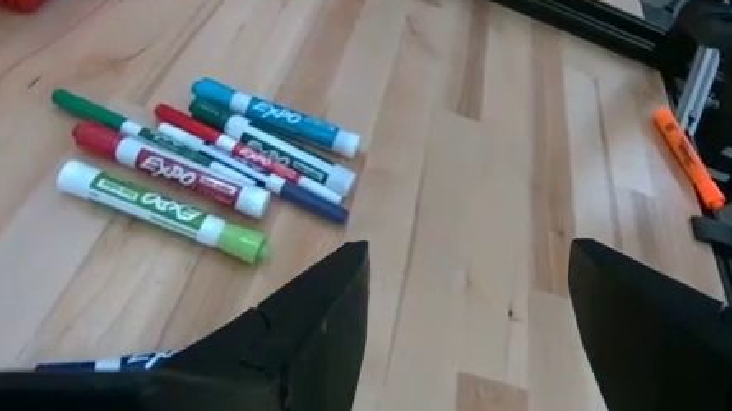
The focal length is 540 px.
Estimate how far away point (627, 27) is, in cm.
66.5
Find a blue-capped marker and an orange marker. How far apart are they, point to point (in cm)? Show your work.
Blue-capped marker: pixel (288, 120), depth ≈ 37.6 cm
Orange marker: pixel (713, 199), depth ≈ 50.7 cm
Offset in the image plane ≈ 37.7 cm
Depth offset = 50.7 - 37.6 = 13.1 cm
Distance = sqrt(offset in the image plane^2 + depth offset^2) = sqrt(37.7^2 + 13.1^2) = 39.9 cm
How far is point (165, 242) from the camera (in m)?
0.306
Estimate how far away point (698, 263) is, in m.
0.457
